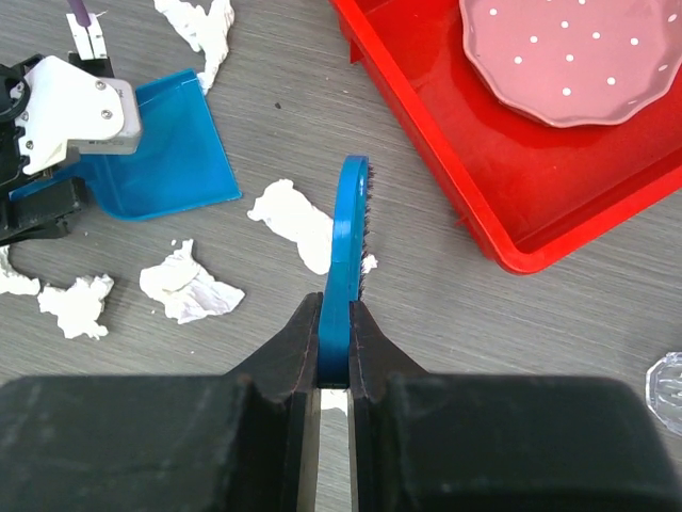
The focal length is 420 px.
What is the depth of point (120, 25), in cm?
39.7
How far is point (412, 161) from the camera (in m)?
0.37
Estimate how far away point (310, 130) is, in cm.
37.7
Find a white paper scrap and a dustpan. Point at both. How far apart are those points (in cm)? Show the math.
White paper scrap: pixel (190, 293), depth ≈ 34.3 cm
Dustpan: pixel (178, 171), depth ≈ 37.2 cm
Offset in the image plane ≈ 10.9 cm
Depth offset = 37.2 - 34.3 = 2.9 cm
Distance = sqrt(offset in the image plane^2 + depth offset^2) = sqrt(10.9^2 + 2.9^2) = 11.3 cm
